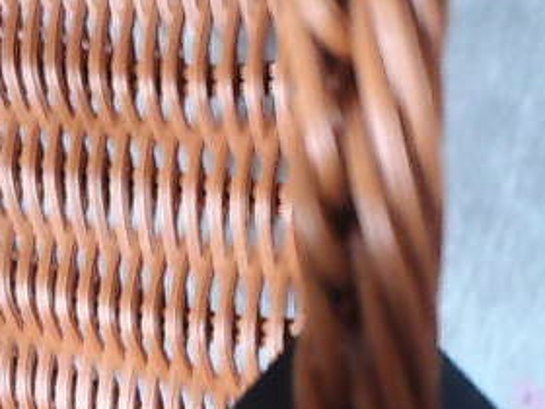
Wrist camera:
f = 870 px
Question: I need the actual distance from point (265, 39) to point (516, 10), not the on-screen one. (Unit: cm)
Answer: 14.2 cm.

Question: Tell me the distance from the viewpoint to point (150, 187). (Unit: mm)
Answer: 188 mm.

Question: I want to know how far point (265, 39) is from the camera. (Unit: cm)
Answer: 16.9 cm.

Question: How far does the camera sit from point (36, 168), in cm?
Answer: 20.3 cm.

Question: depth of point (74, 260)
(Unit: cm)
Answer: 20.1 cm.

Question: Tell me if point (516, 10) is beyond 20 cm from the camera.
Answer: Yes.

